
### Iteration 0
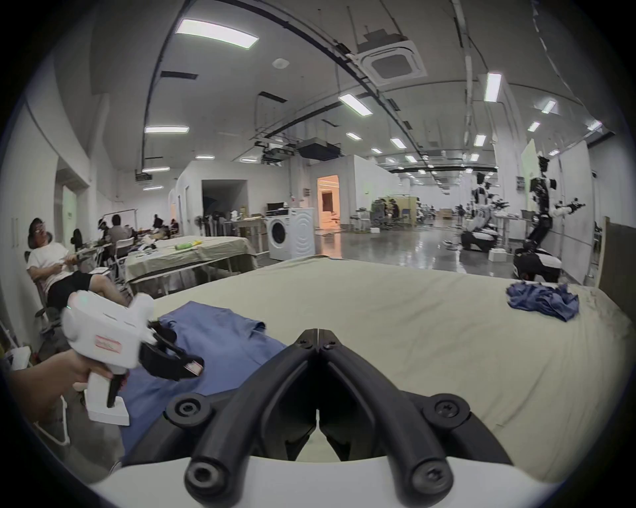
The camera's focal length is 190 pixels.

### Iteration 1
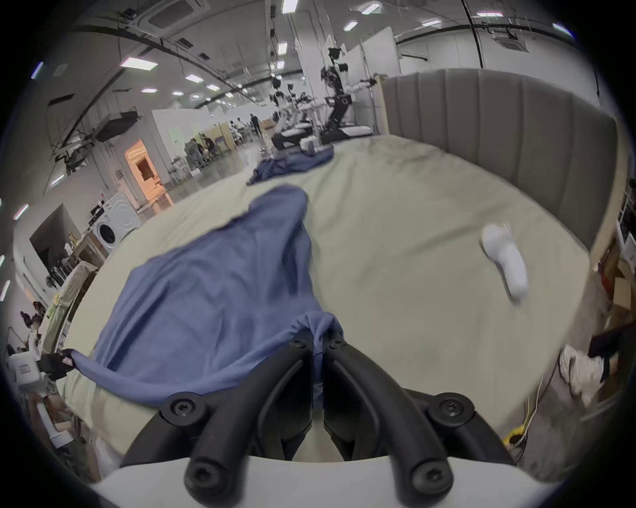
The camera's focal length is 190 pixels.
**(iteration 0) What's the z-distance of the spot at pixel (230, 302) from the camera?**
0.61m

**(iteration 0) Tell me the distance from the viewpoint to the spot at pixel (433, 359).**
0.29m

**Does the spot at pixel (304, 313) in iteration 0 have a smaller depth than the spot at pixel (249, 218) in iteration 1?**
no

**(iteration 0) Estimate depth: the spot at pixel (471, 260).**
2.38m

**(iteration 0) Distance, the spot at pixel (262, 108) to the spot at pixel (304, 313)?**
6.78m

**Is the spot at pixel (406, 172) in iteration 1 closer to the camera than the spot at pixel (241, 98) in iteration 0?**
yes

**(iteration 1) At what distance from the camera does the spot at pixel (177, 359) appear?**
0.19m

